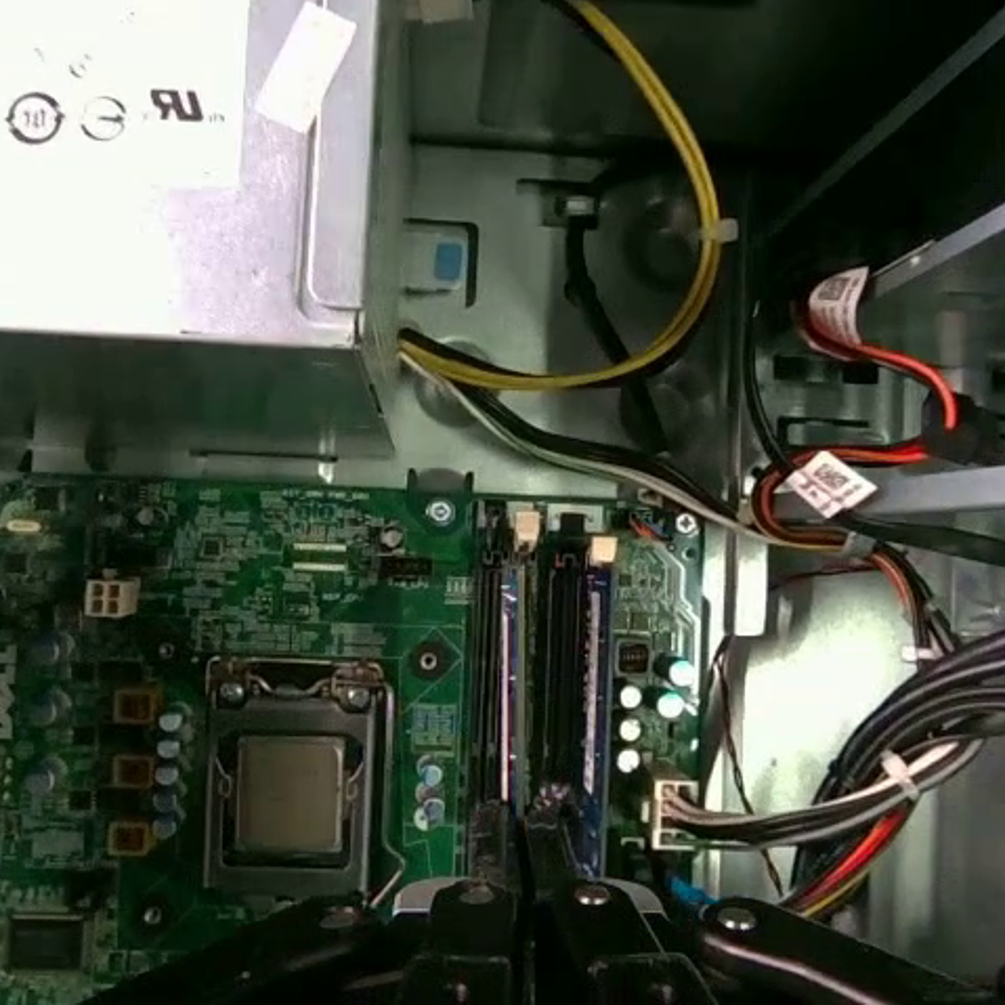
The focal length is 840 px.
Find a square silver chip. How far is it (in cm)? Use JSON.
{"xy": [290, 775], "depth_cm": 23.3}
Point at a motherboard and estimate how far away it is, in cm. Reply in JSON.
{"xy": [179, 710], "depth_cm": 23.6}
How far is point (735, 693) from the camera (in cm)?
26.1
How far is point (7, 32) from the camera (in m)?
0.101
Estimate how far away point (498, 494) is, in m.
0.248
